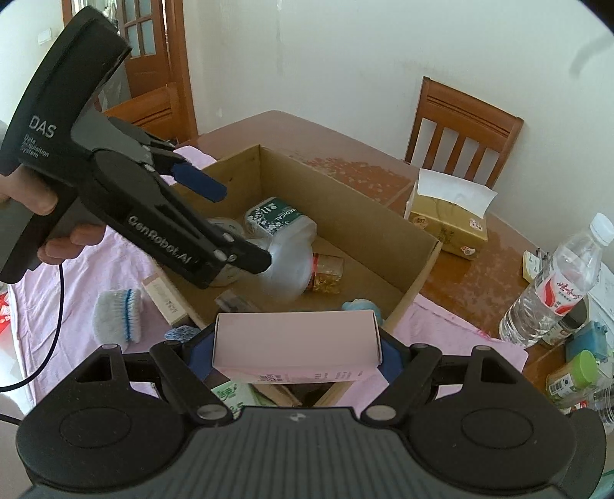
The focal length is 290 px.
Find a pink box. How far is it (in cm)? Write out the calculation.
Location: (286, 347)
Endpoints: (213, 349), (380, 345)
Apparent size = sqrt((380 - 213)^2 + (349 - 345)^2) = 167 px
Physical size ≈ 7.1 cm
Depth = focal length * physical size / apparent size = 290 * 7.1 / 167 = 12.3 cm
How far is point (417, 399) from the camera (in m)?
0.063
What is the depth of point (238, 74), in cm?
144.1
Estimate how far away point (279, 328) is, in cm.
12.0
